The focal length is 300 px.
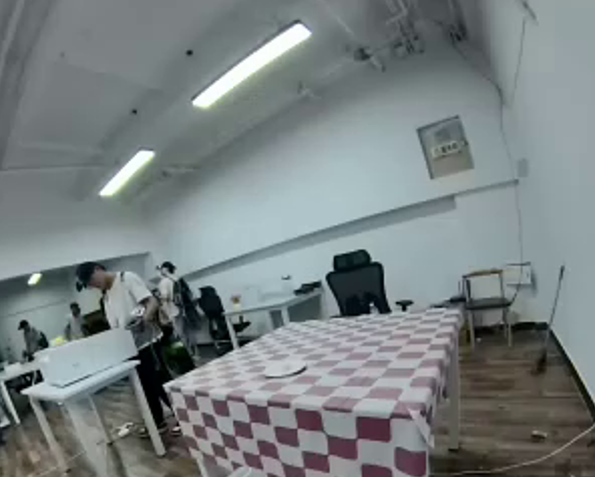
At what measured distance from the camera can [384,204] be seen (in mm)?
3521

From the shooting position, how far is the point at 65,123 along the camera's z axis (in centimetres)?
299.6

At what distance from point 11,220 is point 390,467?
5.334m

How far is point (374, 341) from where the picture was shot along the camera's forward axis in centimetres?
114.8

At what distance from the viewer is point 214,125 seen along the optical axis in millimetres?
4074

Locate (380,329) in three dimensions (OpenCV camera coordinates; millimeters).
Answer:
(377, 379, 1309)

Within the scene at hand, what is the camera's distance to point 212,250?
4.752 m

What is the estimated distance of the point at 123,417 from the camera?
7.911 ft

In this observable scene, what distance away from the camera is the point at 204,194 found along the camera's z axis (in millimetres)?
4771

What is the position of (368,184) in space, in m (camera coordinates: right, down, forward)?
(0.796, -0.617, 3.591)

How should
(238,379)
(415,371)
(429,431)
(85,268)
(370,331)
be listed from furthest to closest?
1. (85,268)
2. (370,331)
3. (238,379)
4. (415,371)
5. (429,431)

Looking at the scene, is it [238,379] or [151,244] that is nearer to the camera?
[238,379]

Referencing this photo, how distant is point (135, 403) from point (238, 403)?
9.437 feet

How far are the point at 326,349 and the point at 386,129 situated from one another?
294.8 cm

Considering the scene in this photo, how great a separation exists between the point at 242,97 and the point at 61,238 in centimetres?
341.4

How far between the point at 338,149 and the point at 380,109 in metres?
0.640

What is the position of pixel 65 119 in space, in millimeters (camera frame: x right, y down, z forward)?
(-2501, -1546, 2942)

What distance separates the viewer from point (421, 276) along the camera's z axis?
336.3 cm

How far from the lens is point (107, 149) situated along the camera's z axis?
3.724m

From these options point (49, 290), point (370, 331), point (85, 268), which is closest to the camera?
point (370, 331)

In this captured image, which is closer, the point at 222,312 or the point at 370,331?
the point at 370,331

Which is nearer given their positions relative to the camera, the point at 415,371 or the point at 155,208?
the point at 415,371

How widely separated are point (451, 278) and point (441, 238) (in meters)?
0.430
